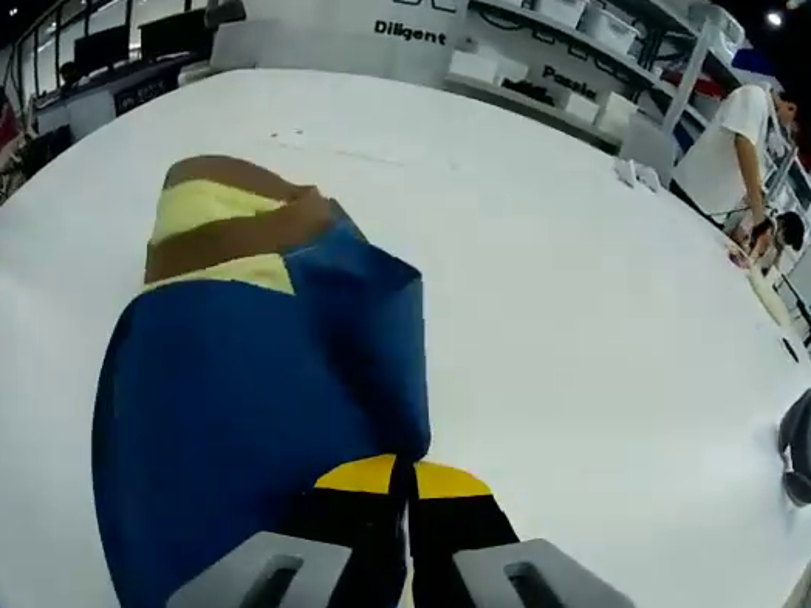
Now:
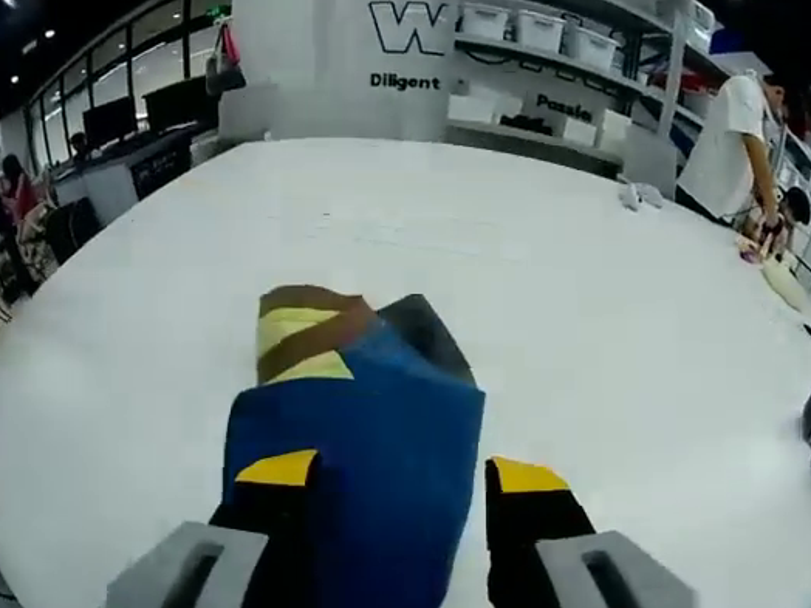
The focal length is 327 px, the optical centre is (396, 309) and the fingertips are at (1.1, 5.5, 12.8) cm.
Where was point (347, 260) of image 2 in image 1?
[313, 176]
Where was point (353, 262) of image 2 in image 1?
[320, 178]
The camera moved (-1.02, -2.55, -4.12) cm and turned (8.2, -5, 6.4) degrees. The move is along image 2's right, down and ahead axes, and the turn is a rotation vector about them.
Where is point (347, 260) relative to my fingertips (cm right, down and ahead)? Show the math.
In image 1: (313, 176)
Lens distortion: too large to triangulate
Depth by eye ≈ 36.3 cm
Right of the camera ≈ -5.6 cm
Down from the camera ≈ -5.5 cm
From the fingertips = (right, down, depth) - fingertips = (-5.6, -5.5, 36.3) - (1.1, 5.5, 12.8) = (-6.7, -11.0, 23.5) cm
Between the fingers? no
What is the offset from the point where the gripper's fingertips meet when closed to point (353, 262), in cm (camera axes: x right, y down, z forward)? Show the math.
In image 1: (320, 178)
Lens distortion: too large to triangulate
Depth by eye ≈ 36.2 cm
Right of the camera = (x - centre x) × depth / focal length = (353 - 396) × 36.2 / 327 = -4.8 cm
Down from the camera = (y - centre y) × depth / focal length = (262 - 309) × 36.2 / 327 = -5.2 cm
From the fingertips = (right, down, depth) - fingertips = (-4.8, -5.2, 36.2) - (1.1, 5.5, 12.8) = (-5.9, -10.7, 23.4) cm
Between the fingers? no
